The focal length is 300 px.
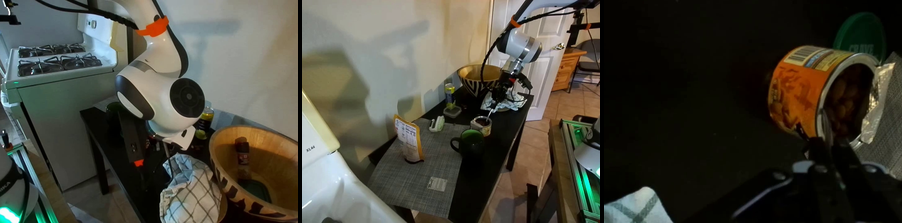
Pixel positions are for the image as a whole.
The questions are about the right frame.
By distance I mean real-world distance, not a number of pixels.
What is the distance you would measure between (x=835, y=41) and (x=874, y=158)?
0.633 ft

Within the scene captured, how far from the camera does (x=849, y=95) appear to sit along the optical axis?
0.697 ft

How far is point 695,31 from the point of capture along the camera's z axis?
0.21 m

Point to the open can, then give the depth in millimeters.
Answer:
[795, 93], 212 millimeters

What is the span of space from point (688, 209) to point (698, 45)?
0.13 m

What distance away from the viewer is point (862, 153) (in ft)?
1.23

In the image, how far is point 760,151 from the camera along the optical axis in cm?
27.4

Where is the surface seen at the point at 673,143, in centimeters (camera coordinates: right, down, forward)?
(-5.8, 2.4, 22.3)

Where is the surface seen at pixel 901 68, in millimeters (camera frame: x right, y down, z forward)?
(191, -56, 375)

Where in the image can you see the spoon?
(826, 125)

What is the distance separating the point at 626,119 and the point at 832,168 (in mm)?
139

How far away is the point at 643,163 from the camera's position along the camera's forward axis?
21.3cm

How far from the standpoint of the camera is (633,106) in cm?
20.0

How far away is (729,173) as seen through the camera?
25.9cm

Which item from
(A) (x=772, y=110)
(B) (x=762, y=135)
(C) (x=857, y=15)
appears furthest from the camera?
(C) (x=857, y=15)

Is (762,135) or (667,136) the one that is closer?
(667,136)

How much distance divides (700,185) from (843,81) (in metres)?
0.14

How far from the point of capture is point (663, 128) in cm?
21.6

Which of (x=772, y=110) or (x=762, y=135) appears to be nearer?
(x=772, y=110)
